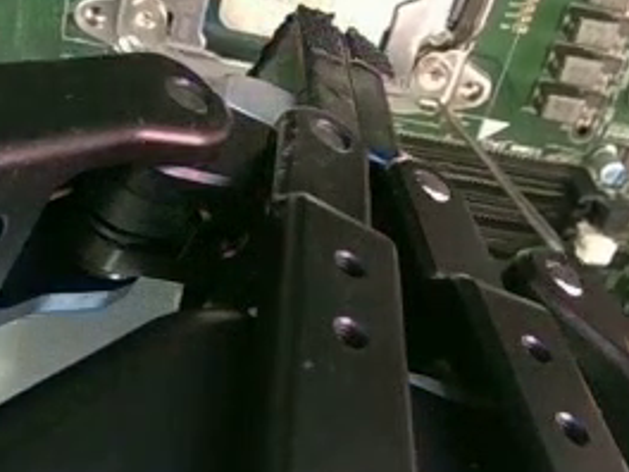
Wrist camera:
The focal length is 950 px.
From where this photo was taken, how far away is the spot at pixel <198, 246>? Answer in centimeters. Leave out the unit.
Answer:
11.2
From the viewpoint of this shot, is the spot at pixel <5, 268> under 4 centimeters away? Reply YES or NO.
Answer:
NO.
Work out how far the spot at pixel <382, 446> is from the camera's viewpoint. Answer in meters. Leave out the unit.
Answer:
0.073
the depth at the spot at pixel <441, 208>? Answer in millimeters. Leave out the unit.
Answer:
123
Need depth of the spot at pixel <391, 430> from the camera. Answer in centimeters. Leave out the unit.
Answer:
7.6
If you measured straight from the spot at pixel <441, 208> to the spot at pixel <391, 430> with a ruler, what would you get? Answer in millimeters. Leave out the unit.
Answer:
52
